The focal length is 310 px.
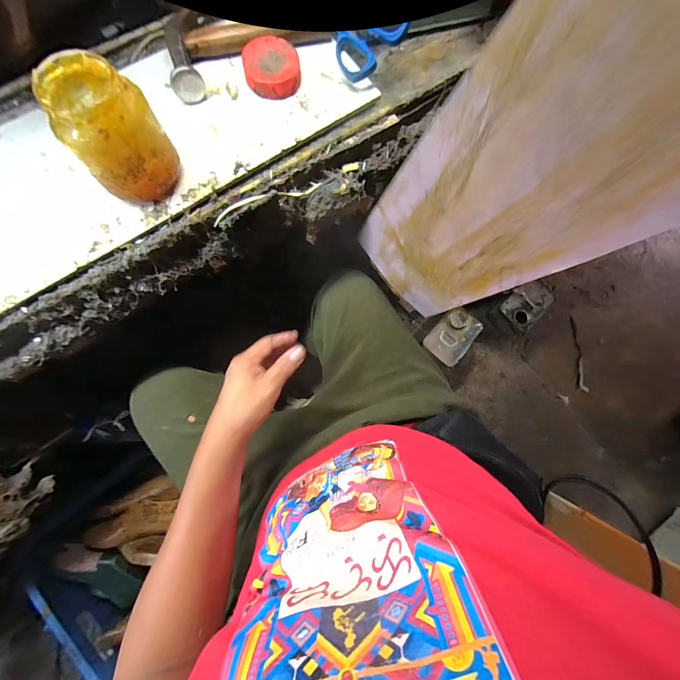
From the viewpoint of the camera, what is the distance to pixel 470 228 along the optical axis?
12.89 inches

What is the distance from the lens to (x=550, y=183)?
0.788ft

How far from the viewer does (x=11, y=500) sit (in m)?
0.40

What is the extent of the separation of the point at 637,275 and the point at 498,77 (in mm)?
1334

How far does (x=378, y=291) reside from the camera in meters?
0.55

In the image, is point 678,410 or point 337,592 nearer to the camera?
point 337,592

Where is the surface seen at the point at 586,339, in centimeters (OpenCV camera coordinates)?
(86.9, -0.1, 110.5)

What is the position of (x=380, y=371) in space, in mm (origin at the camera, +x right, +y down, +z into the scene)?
(62, 48, 483)

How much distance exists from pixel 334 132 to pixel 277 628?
479mm

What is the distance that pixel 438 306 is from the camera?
18.49 inches

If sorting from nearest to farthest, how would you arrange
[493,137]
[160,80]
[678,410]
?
[493,137] → [160,80] → [678,410]

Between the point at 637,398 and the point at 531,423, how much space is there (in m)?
0.41

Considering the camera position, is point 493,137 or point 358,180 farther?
point 358,180

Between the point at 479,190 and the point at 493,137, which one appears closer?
the point at 493,137

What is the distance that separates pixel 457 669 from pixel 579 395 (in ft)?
3.91

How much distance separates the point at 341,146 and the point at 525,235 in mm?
243

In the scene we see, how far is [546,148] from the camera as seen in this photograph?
226mm

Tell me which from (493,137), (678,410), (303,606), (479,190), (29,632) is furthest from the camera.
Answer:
(678,410)

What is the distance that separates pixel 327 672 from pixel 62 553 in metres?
0.84

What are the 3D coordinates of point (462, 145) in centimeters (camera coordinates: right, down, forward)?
(10.7, -16.9, 27.2)

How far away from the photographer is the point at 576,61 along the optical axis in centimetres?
18.5

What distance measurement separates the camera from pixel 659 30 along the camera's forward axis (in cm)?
15.7

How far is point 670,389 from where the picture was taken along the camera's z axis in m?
1.07
